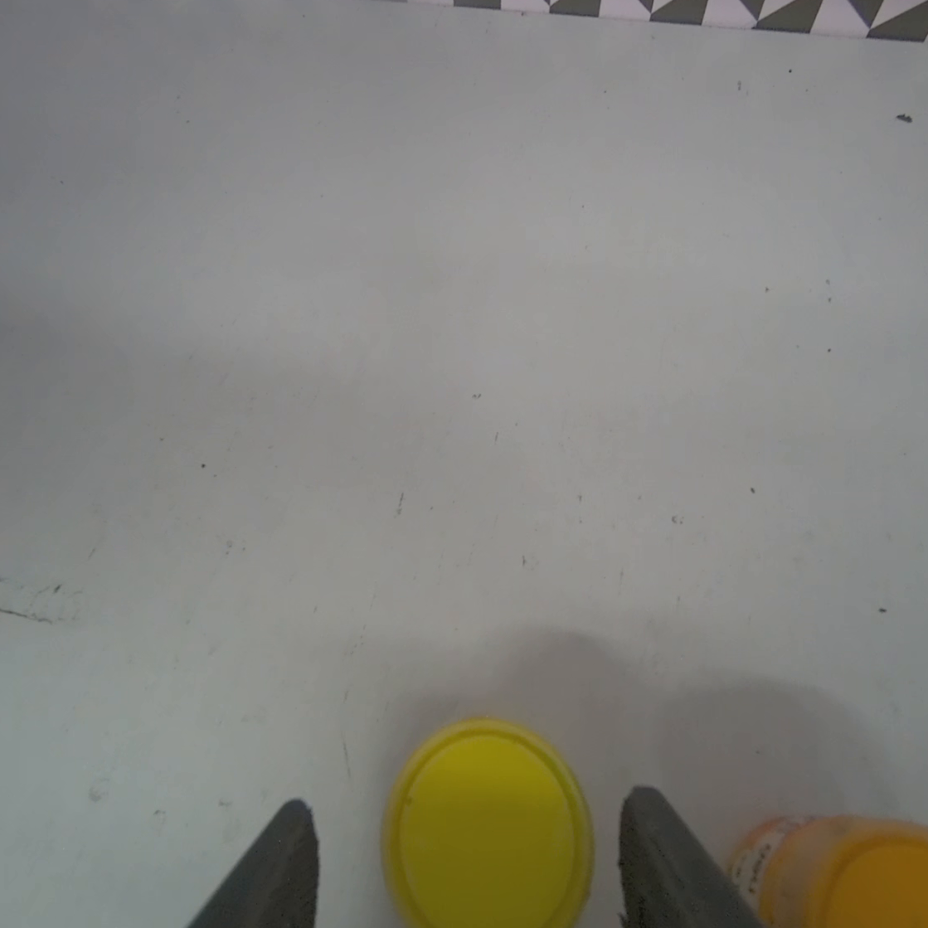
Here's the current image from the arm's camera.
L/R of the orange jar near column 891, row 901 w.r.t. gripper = Right
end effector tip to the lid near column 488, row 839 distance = 0.2 in
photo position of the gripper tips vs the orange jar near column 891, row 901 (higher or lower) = Higher
